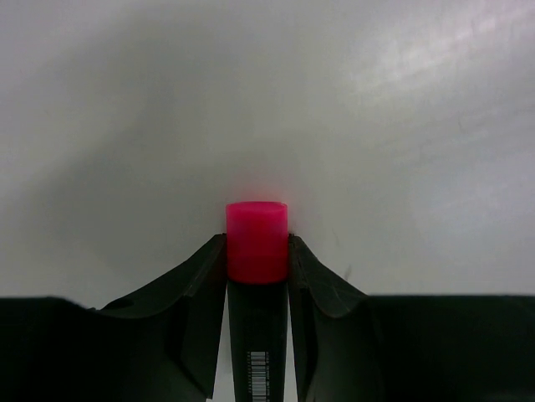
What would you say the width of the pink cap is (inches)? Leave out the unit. 0.9
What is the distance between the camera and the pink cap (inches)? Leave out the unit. 4.9
